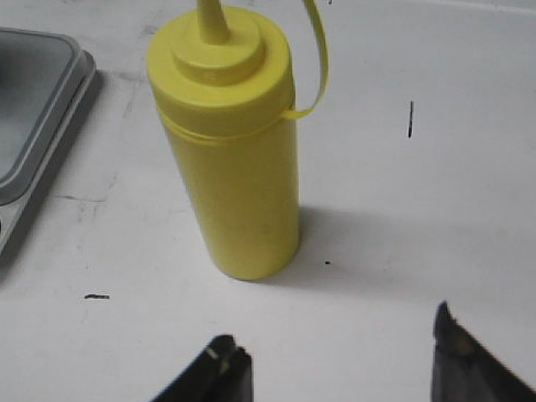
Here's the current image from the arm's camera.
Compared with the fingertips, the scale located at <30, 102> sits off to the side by 21 cm left.
